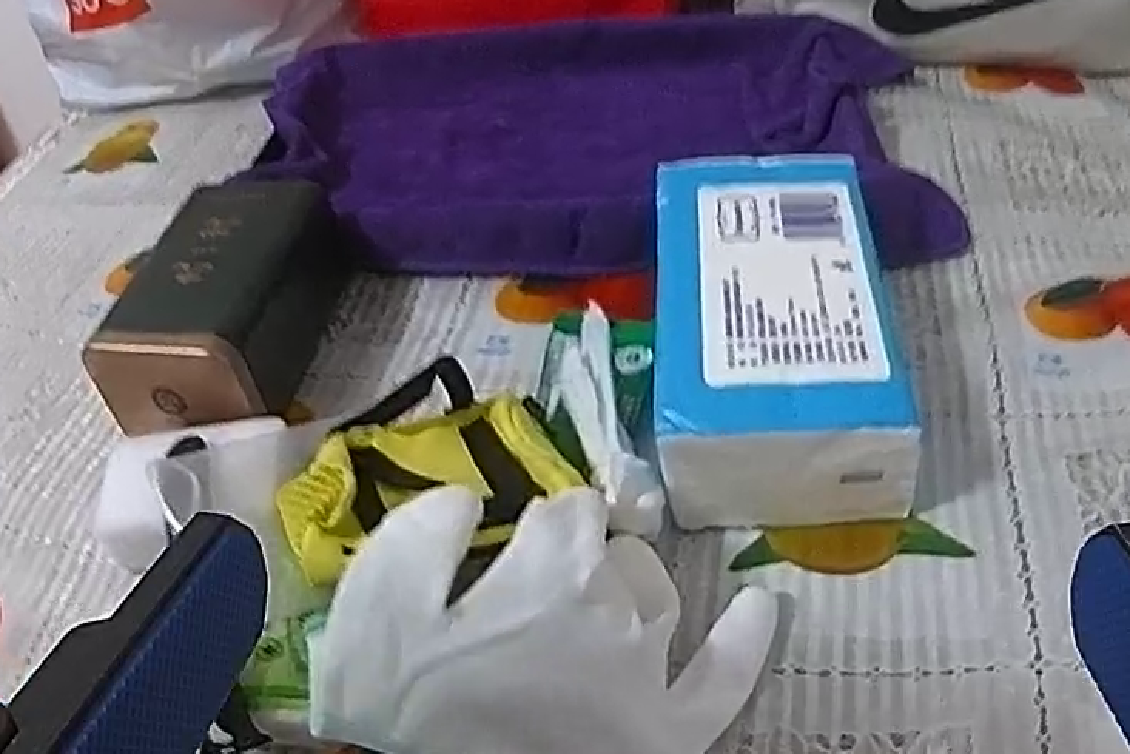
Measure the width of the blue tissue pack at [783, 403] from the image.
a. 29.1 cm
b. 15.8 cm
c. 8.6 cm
c. 8.6 cm
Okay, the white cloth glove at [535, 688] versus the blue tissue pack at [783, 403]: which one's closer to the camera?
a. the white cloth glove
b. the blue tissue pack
a. the white cloth glove
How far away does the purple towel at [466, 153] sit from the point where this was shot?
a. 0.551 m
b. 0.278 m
a. 0.551 m
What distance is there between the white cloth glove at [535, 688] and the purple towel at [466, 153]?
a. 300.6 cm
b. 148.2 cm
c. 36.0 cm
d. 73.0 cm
c. 36.0 cm
